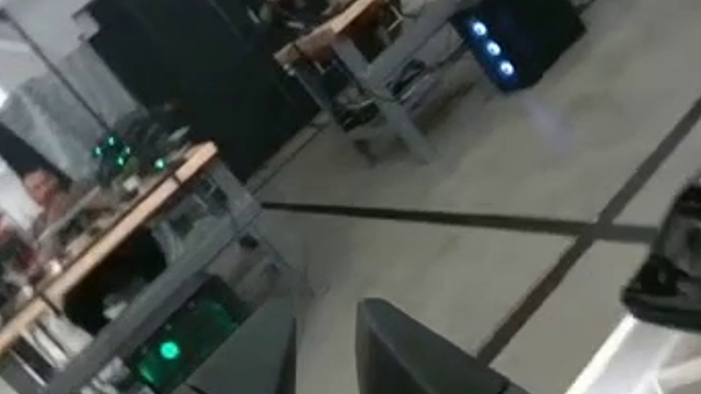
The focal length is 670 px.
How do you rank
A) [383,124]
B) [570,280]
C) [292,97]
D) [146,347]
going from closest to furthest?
1. [570,280]
2. [146,347]
3. [383,124]
4. [292,97]

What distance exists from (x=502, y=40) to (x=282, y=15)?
112.9 cm

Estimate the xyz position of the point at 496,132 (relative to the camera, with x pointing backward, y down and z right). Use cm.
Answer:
(-306.8, -28.6, 63.4)

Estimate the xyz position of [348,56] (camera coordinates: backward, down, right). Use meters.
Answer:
(-3.185, -0.663, -0.021)

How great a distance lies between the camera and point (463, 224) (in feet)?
8.386

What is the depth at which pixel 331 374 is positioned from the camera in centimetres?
225.9

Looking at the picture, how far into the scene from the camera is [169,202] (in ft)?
8.921

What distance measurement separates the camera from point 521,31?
3.234 meters

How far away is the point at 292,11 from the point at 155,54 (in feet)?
2.833

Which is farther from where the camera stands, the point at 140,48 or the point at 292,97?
the point at 292,97

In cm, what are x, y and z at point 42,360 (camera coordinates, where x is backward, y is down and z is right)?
(-262.7, 68.4, -129.1)

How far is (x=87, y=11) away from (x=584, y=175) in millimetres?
2757

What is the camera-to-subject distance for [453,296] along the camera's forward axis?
221.4 cm

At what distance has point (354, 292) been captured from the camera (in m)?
2.652

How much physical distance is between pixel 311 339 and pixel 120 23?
2.229m

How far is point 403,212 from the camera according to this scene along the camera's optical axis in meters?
2.993

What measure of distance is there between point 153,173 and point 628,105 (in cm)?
186.3

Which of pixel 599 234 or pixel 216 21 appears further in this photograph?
pixel 216 21

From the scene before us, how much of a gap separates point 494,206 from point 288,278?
1017 millimetres

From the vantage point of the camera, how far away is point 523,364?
1758 mm

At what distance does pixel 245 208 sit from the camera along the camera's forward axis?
2.847 meters

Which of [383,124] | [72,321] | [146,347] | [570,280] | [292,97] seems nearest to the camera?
[570,280]

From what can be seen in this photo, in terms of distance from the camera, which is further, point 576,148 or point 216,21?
point 216,21
